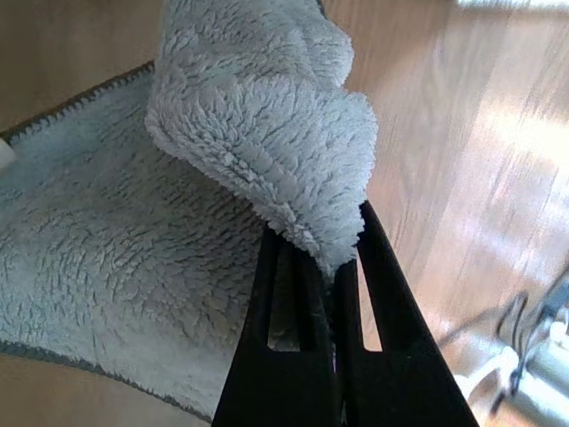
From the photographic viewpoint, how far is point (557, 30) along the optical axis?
58.0cm

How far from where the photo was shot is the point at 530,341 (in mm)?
1216

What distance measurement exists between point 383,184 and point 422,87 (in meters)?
0.10

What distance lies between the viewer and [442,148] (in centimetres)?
52.2

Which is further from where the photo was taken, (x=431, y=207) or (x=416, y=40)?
(x=431, y=207)

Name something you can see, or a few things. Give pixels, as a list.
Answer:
- cloth (108, 248)

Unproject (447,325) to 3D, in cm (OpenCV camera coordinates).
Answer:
(26.1, 18.0, 79.2)

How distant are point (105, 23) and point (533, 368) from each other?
4.598ft

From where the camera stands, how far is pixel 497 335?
1.03 metres

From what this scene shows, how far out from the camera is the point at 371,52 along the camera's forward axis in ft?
1.25

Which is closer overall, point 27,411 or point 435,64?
point 27,411

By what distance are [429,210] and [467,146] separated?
8.3 cm

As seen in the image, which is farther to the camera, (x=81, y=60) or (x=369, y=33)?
(x=369, y=33)

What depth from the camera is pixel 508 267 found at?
34.27 inches

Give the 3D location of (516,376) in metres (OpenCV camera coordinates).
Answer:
(0.576, 0.406, 1.224)

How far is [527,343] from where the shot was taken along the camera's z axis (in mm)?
1213

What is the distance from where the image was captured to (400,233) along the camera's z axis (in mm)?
544

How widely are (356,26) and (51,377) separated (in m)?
0.32
